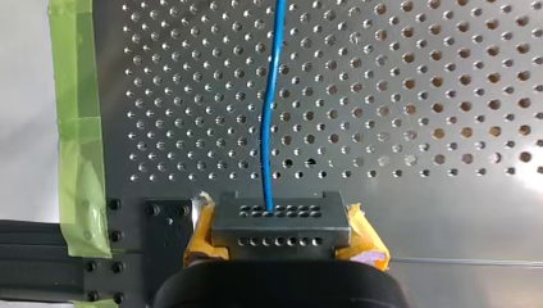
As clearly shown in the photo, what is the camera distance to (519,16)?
0.284 m

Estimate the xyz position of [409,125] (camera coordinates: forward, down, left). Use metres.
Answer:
(0.306, -0.031, -0.108)

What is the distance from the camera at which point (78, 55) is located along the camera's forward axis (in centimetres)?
37.7

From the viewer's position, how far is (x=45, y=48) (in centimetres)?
38.7

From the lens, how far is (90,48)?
0.374 metres

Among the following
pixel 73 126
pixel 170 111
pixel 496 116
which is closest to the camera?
pixel 496 116

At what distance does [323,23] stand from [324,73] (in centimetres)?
4.1

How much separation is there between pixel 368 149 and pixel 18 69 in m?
0.359

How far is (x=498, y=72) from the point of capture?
0.949 feet

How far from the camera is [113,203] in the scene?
0.372m

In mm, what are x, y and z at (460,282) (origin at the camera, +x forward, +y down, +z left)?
(301, 91, -145)

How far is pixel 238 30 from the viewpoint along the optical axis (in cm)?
33.9

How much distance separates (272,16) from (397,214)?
195mm

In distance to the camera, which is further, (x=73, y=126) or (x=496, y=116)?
(x=73, y=126)

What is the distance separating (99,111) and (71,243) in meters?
0.134

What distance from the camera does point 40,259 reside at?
408 millimetres

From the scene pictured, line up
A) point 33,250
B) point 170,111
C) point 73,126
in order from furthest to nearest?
point 33,250
point 73,126
point 170,111

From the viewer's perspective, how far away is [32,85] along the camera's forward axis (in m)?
0.393

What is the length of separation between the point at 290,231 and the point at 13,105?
15.98 inches

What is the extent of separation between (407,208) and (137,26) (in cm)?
29.0

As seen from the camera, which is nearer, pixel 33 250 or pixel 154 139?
pixel 154 139

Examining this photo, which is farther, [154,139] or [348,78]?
[154,139]

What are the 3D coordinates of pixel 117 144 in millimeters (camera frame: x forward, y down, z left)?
(371, -20, 150)
